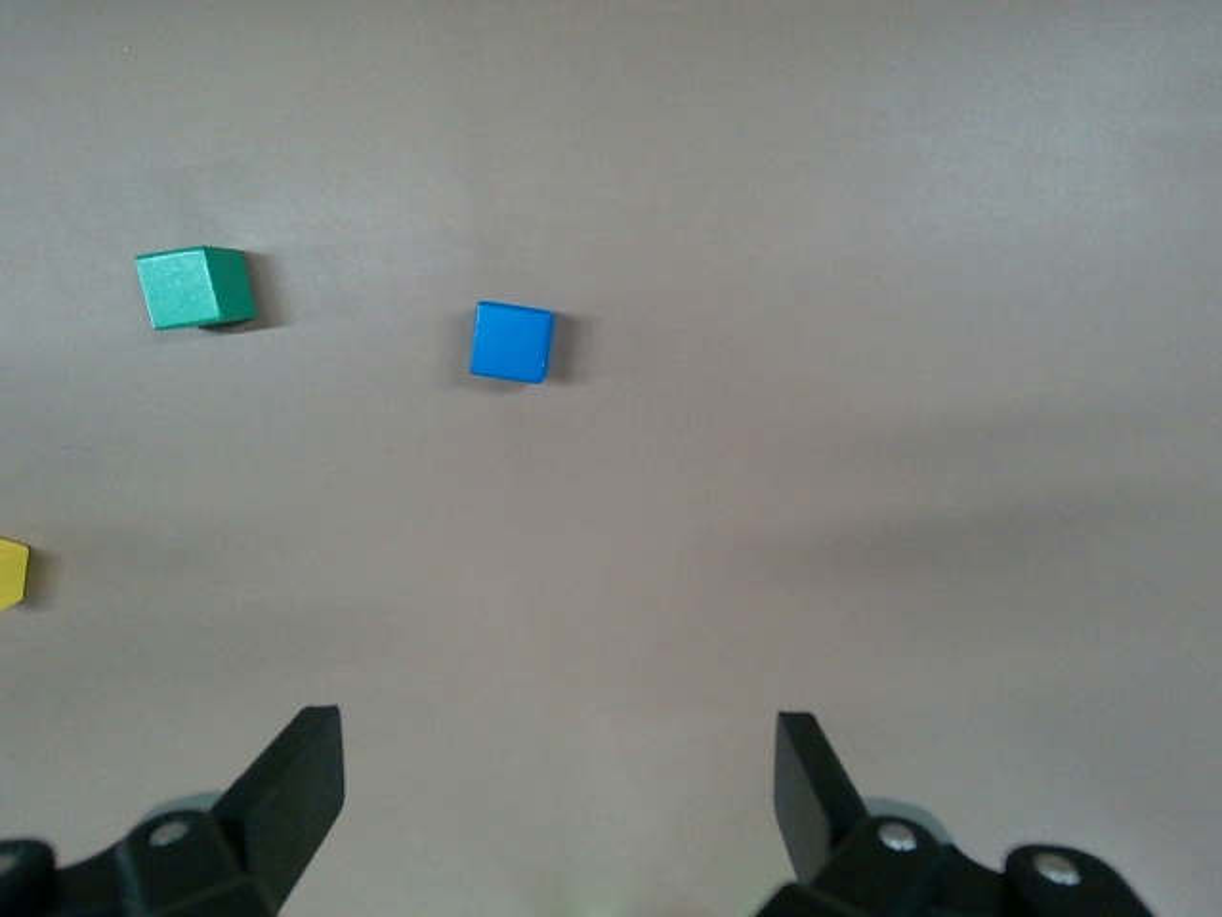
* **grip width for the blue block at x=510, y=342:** 5.2 cm
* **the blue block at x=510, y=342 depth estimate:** 49.8 cm
